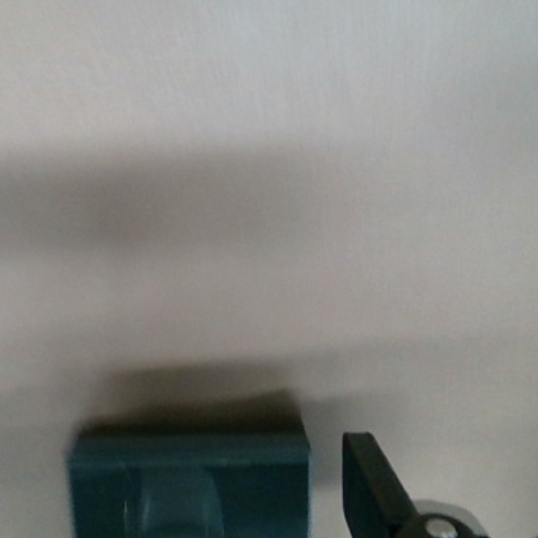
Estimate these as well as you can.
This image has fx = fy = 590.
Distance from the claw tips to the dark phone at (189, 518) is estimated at 0.02 m.
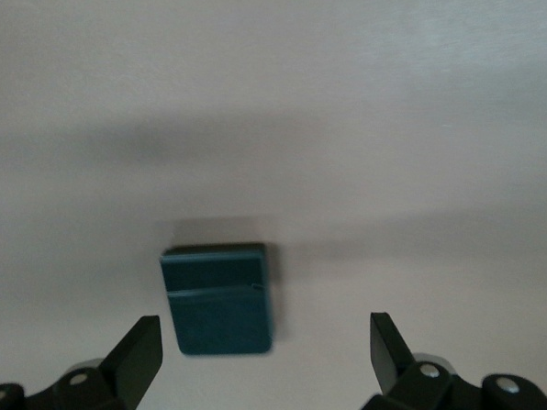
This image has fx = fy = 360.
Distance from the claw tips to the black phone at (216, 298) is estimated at 0.09 m.
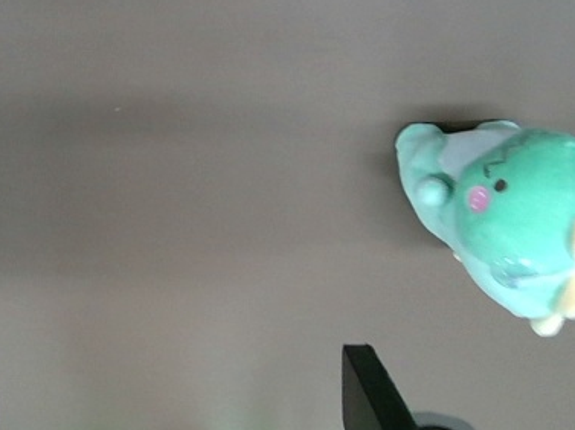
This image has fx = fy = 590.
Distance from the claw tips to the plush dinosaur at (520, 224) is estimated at 0.27 m.
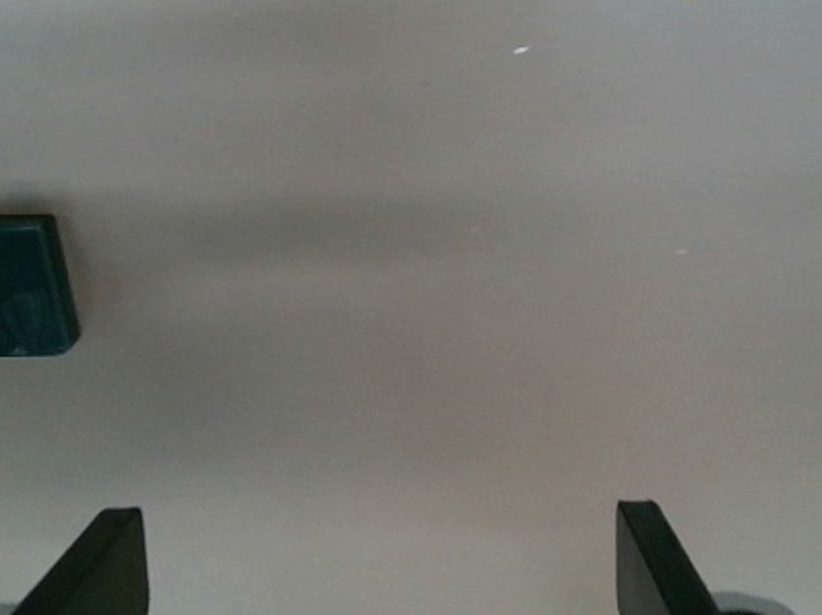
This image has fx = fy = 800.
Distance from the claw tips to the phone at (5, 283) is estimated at 0.37 m.
